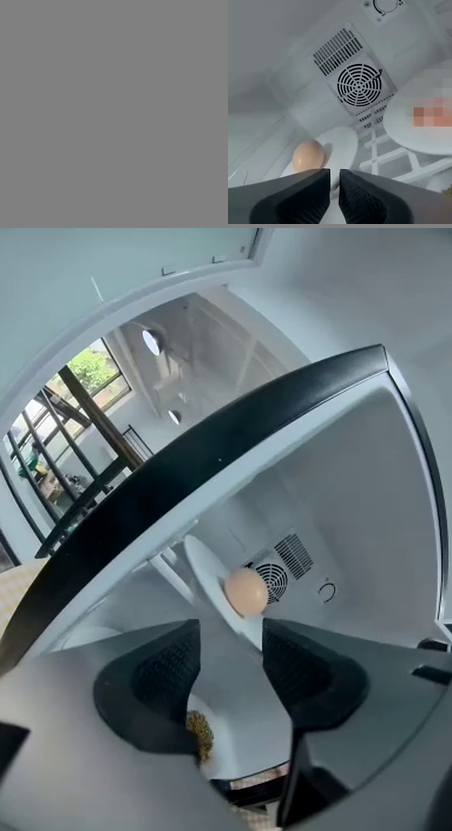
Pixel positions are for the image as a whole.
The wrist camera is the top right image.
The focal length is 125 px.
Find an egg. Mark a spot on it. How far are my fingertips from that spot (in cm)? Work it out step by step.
Where the fingertips would meet: at (327, 167), depth ≈ 10.7 cm
Egg: at (308, 156), depth ≈ 15.1 cm
Ahead = object depth − fingertip depth = 15.1 − 10.7 = 4.4 cm
Right of the fingertips ≈ -2.7 cm
Down from the fingertips ≈ 0.8 cm
Straight-line distance = √(ahead² + right² + down²) = √(4.4² + (-2.7)² + 0.8²) = 5.2 cm
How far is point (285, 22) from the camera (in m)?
0.14
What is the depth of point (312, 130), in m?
0.30
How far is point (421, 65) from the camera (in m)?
0.18
